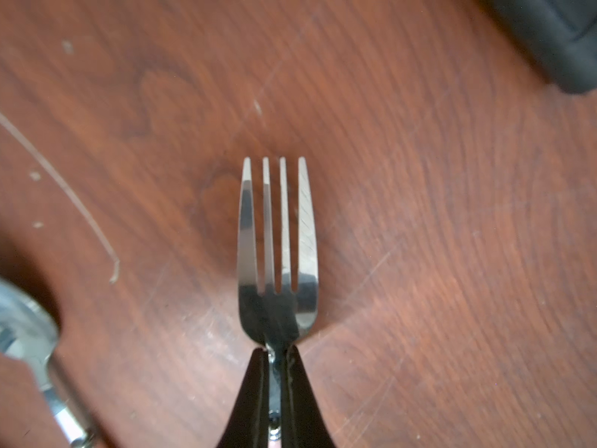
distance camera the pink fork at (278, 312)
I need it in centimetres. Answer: I'd say 8.8 centimetres.
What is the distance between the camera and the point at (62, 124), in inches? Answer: It's about 2.7 inches away.
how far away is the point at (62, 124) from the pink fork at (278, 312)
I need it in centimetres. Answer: About 8.6 centimetres, straight-line.
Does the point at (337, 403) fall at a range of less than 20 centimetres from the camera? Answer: Yes.
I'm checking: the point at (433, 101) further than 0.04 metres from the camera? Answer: Yes.
